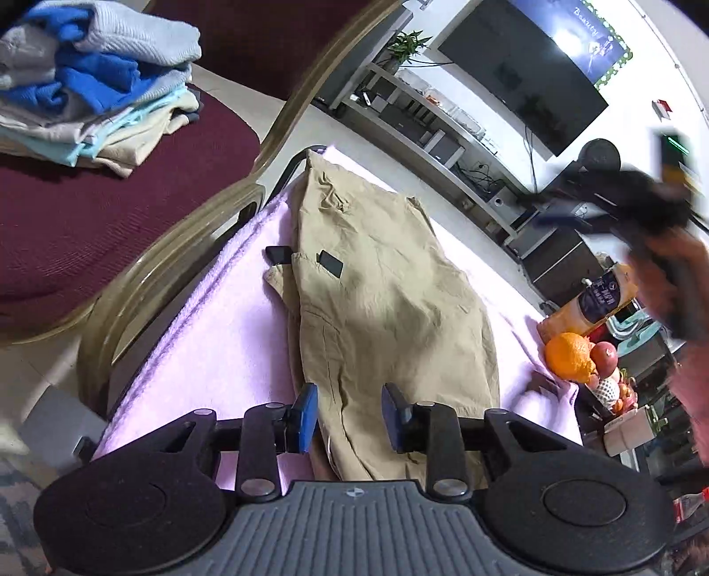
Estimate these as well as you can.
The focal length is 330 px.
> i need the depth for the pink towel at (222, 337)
roughly 22.2 cm
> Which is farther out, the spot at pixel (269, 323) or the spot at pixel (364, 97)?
the spot at pixel (364, 97)
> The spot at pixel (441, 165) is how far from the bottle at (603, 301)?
roughly 182.1 cm
